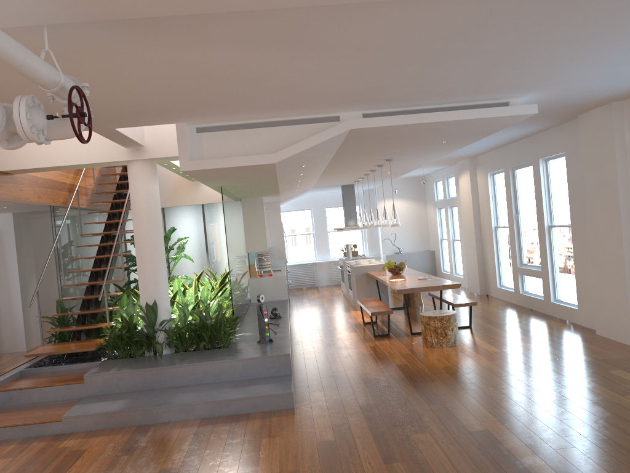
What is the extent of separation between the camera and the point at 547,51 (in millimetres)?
3784

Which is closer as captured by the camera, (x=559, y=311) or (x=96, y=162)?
(x=96, y=162)

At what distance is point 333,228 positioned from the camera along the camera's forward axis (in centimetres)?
1211

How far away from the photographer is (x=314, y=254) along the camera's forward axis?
49.7 feet

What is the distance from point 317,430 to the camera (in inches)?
174

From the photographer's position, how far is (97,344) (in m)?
6.24

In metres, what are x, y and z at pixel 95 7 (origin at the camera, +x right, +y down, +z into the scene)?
(-0.90, -0.94, 2.24)

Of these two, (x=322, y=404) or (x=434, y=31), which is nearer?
(x=434, y=31)

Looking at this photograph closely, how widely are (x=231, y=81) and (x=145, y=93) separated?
64cm

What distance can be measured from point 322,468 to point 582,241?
5.05 m

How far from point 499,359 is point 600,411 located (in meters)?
1.74

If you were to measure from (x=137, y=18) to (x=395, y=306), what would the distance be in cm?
845

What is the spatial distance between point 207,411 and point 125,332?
1771mm

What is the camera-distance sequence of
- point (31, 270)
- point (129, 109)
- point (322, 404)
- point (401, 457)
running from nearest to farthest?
point (401, 457)
point (129, 109)
point (322, 404)
point (31, 270)

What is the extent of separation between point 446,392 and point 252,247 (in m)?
5.49

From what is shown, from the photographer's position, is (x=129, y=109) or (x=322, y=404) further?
(x=322, y=404)

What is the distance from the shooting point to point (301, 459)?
390cm

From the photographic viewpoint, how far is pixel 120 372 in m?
5.52

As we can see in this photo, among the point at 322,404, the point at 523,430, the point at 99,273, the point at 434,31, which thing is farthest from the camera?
the point at 99,273

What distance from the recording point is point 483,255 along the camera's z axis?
10.8 meters

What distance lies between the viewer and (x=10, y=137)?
2590 millimetres

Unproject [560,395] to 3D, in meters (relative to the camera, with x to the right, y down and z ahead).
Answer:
(2.12, 1.37, 4.71)

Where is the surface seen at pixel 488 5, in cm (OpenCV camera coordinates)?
(90, -120, 283)
